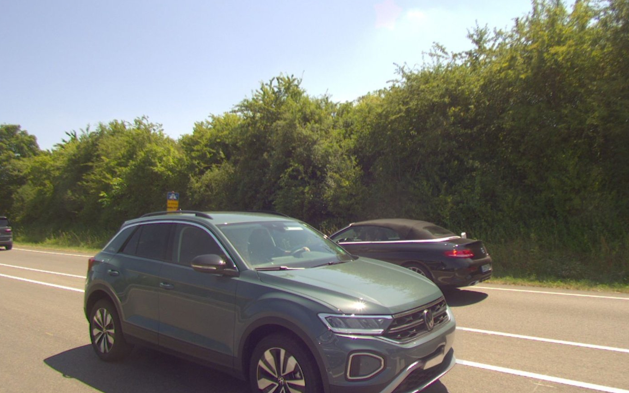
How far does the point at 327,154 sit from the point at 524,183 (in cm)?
706

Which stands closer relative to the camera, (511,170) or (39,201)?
(511,170)

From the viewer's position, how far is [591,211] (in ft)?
39.8

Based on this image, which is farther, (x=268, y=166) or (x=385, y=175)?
(x=268, y=166)

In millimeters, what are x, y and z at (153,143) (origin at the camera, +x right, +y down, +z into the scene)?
(-10137, -3208, 28607)

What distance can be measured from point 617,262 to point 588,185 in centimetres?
264

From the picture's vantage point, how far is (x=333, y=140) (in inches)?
703

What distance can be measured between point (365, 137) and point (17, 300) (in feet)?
40.4

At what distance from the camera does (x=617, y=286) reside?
8550mm

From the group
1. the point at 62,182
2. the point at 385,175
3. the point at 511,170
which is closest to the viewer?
the point at 511,170

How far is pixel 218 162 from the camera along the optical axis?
2483 cm

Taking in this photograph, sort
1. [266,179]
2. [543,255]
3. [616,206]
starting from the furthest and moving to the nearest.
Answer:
[266,179]
[616,206]
[543,255]

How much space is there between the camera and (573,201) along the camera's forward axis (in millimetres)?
12091

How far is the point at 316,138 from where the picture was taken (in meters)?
18.2

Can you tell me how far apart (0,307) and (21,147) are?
50.3 metres

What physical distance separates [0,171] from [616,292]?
183ft

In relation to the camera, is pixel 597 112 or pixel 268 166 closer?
pixel 597 112

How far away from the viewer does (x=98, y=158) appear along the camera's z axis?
3493 centimetres

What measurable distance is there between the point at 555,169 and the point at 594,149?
1662 millimetres

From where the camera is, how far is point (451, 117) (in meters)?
14.1

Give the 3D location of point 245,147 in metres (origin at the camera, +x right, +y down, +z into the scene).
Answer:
(-3.24, -2.23, 21.22)

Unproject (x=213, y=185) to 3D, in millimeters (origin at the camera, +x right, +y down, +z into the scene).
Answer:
(-4821, -534, 21679)

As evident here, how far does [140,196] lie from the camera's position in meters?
27.6
